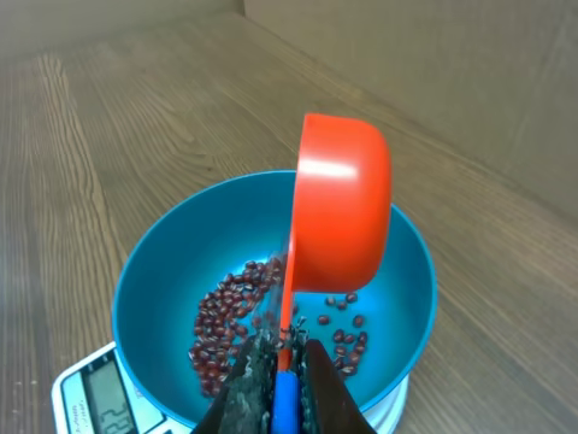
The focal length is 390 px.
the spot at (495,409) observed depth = 24 cm.
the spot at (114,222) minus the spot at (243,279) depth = 12 cm.
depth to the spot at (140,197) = 42 cm.
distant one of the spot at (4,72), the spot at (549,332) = The spot at (4,72).
